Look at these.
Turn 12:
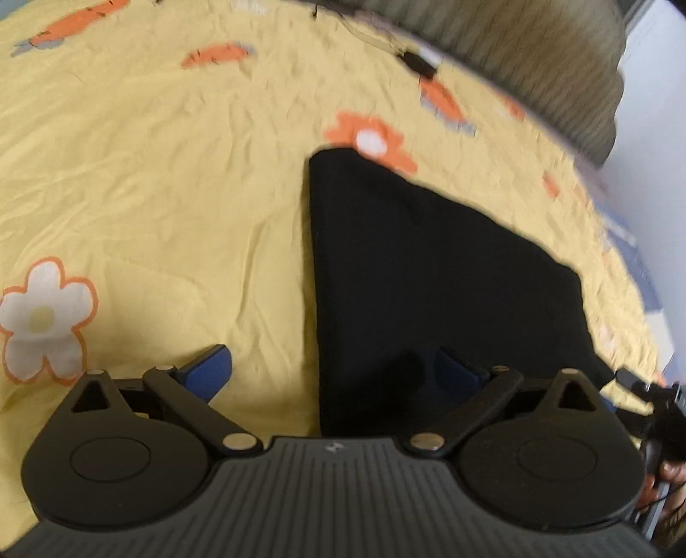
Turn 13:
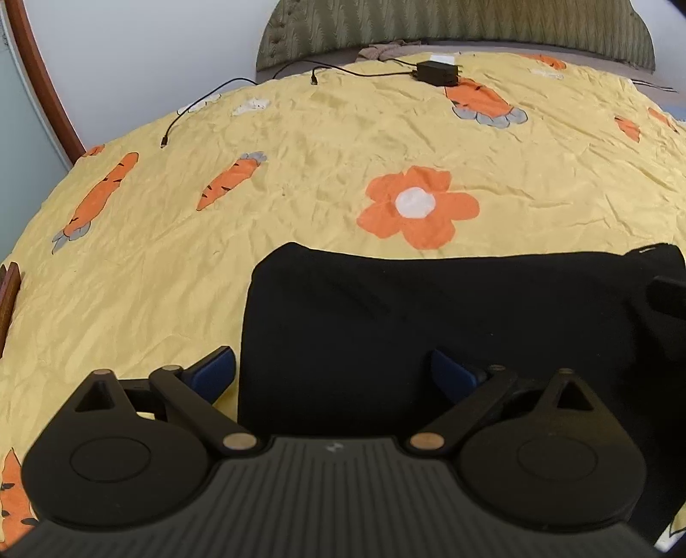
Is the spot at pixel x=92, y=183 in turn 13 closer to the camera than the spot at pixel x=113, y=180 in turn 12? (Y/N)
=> N
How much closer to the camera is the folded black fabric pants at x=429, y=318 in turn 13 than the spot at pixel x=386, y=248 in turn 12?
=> 4.6 centimetres
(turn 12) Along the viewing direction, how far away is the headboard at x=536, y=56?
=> 90.8 centimetres
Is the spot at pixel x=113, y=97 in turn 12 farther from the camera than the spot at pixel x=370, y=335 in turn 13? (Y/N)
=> Y
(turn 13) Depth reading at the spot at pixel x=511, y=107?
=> 33.9 centimetres
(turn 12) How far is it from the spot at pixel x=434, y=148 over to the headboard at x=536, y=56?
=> 121.7 centimetres
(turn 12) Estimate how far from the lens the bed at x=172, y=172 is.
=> 17.7 centimetres
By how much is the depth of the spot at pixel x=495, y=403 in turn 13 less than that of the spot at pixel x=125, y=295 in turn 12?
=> 5.6 centimetres
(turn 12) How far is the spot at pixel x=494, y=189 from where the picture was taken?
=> 35.0 centimetres
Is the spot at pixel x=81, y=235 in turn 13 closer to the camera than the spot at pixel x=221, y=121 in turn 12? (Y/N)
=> N
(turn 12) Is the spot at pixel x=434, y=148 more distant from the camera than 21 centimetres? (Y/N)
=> Y
